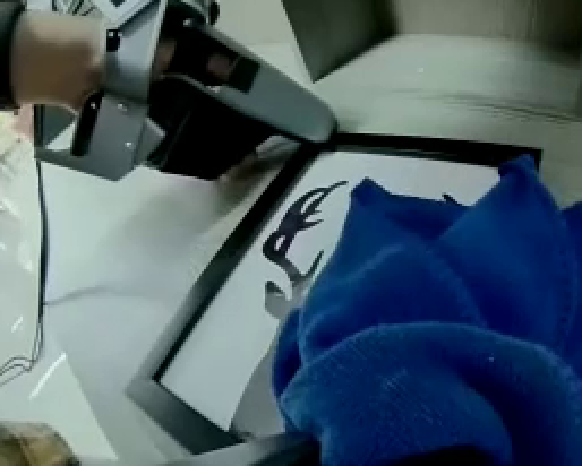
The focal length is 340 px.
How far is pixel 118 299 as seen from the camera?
0.24m

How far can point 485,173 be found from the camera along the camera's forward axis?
16.8cm

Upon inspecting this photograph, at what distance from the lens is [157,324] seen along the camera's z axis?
20.4 cm

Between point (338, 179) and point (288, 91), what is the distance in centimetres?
6.1

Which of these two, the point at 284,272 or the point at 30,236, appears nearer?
the point at 284,272

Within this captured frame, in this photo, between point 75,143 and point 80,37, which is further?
point 75,143

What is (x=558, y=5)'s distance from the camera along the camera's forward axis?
8.57 inches

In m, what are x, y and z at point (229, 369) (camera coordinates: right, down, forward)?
(-0.030, 0.064, 0.156)

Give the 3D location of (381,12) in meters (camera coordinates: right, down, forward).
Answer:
(0.096, -0.258, 0.353)

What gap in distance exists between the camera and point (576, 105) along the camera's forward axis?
0.559 ft

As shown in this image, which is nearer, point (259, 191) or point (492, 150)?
point (492, 150)

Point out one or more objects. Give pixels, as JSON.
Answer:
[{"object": "blue cloth", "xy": [474, 317]}]

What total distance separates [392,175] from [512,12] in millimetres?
237

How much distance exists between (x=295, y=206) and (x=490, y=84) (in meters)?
0.18

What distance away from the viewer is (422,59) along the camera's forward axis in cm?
29.2

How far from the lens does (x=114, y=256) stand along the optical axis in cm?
28.1

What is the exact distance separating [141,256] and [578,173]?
0.30m

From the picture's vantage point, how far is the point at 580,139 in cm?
16.3
